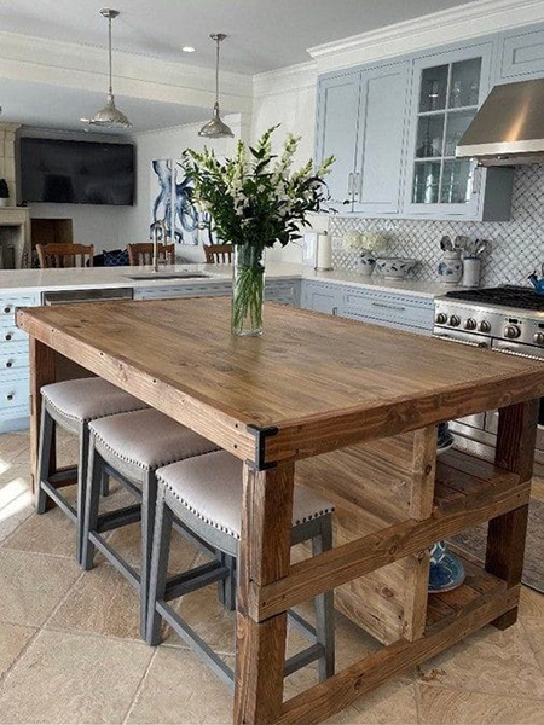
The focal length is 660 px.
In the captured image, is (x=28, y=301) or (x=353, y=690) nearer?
(x=353, y=690)

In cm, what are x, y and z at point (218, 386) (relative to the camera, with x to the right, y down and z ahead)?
(-14, 6, 169)

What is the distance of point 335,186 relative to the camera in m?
5.08

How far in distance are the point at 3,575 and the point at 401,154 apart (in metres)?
3.56

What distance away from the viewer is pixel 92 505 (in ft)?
7.99

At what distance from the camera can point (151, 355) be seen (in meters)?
2.01

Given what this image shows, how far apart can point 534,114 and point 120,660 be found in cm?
323

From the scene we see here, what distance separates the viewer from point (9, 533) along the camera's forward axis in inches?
108

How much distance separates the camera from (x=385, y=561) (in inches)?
68.2

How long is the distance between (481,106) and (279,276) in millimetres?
1758

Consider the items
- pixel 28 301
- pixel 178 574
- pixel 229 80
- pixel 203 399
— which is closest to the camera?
pixel 203 399

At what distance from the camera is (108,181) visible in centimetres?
967

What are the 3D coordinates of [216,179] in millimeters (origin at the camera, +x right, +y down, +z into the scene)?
(-175, -583, 2117)

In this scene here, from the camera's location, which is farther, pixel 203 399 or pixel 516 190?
pixel 516 190

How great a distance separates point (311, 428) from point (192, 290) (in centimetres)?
314

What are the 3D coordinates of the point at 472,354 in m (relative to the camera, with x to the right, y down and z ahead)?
(0.64, -0.03, 2.12)

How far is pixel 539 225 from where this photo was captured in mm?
4074

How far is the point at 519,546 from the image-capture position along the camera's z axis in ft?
7.04

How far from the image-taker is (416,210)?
446 centimetres

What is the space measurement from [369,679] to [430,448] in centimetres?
65

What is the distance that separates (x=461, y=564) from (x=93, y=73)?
4904 millimetres

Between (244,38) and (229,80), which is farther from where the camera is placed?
(229,80)

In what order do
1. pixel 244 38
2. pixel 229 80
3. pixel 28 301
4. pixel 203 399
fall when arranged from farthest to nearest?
pixel 229 80
pixel 244 38
pixel 28 301
pixel 203 399
